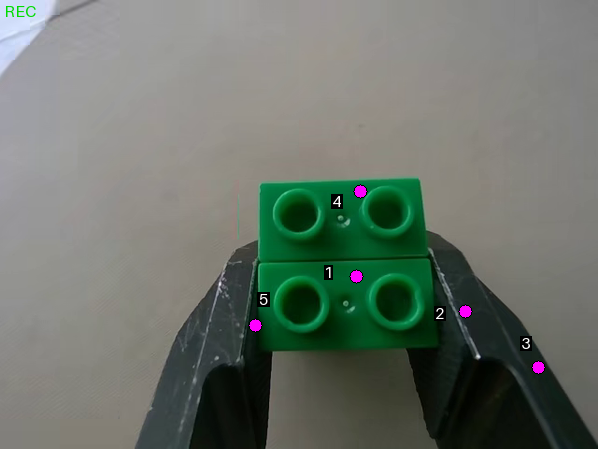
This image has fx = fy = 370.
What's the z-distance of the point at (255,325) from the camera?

70 millimetres.

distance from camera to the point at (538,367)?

58 millimetres.

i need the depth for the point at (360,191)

78 millimetres.

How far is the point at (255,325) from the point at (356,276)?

22 millimetres.

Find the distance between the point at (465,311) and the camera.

65 millimetres.

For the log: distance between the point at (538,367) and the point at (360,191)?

44 millimetres.

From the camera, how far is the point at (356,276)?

73 millimetres.

